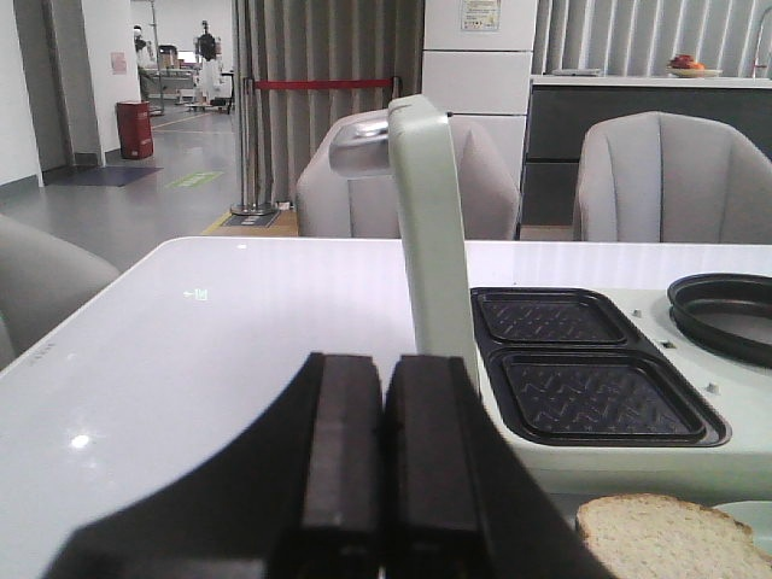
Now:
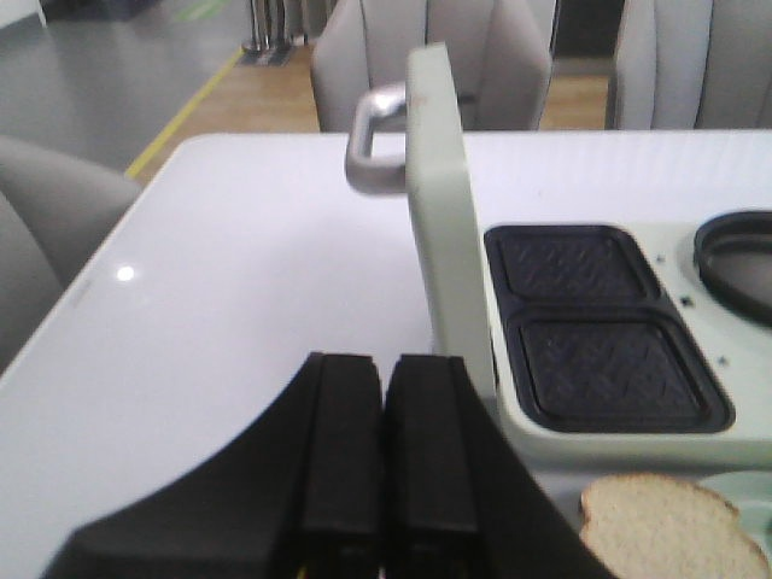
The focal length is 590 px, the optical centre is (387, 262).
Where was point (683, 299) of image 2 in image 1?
[663, 343]
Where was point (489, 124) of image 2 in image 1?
hidden
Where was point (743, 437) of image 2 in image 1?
[743, 449]
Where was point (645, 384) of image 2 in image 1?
[635, 410]
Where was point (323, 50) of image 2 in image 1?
[308, 178]
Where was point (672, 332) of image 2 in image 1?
[656, 368]
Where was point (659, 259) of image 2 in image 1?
[635, 314]
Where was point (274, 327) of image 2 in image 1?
[245, 385]
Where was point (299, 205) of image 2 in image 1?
[279, 289]
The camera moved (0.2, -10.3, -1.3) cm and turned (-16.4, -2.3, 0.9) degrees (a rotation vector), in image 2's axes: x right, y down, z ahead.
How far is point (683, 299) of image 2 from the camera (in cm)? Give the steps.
Same point in image 1: (663, 343)
Lens distortion: small
Without the rotation = (663, 343) rotated by (16.4, 2.3, -0.9) degrees = (693, 168)
Parallax in y = 168 - 299 = -131 px
Pixels from centre = 168 - 262 = -94 px
Depth = (focal length * move down - pixels from centre * move ahead) / parallax = (590 * (-10.3) - (-94) * (-1.3)) / (-131) = (-6077 - 122.2) / (-131) = -6199.2 / (-131) = 47.3 cm
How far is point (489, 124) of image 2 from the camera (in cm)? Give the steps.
Same point in image 1: hidden, so can't triangulate
Estimated depth ≈ 129.6 cm
